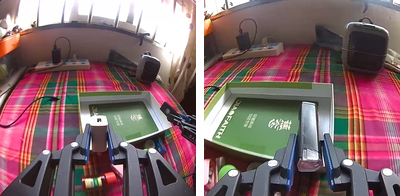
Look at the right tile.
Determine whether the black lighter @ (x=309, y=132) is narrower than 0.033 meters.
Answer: yes
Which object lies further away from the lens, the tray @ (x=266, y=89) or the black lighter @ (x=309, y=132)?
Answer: the tray
